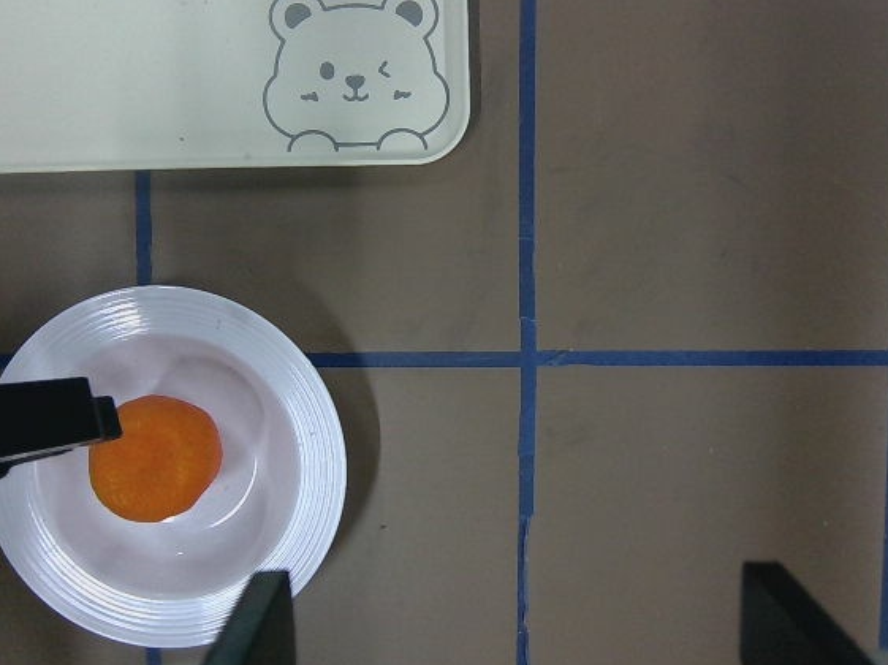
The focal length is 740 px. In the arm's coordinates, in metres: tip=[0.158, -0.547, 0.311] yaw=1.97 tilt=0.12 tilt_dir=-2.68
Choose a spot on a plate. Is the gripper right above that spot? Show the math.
Plate: pixel (149, 585)
Going straight down, the gripper lands at: (482, 409)
Gap right in the image ≈ -0.210 m
Gap up in the image ≈ -0.105 m
Image right, in the arm's axes = (cos(yaw), sin(yaw)) = (cos(1.97), sin(1.97)) = (-0.389, 0.921)
Image up, in the arm's axes = (-sin(yaw), cos(yaw)) = (-0.921, -0.389)
Move = gap right * image right + gap up * image up = -0.210 * (-0.389, 0.921) + (-0.105) * (-0.921, -0.389) = (0.178, -0.153) m
Goal = tip + move = (0.158, -0.547) + (0.178, -0.153) = (0.336, -0.700) m
Length of the move = sqrt(0.178^2 + (-0.153)^2) = 0.235 m
Lined up (within 0.02 m)? 0.235 >= 0.02, so no
